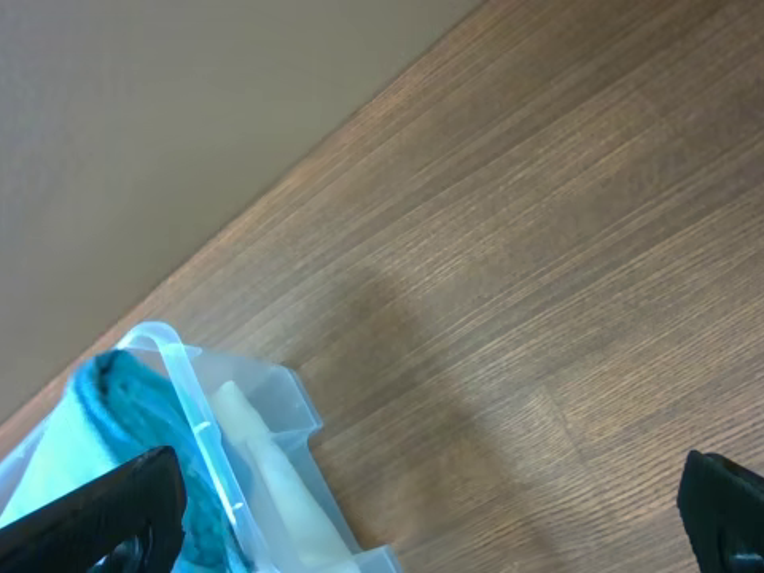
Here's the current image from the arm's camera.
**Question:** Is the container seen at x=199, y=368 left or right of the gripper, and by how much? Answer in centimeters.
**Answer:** left 14.9

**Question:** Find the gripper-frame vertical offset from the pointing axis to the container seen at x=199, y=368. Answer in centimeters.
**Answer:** down 10.4

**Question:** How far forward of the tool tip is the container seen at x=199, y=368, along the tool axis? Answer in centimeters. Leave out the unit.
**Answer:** 18.9

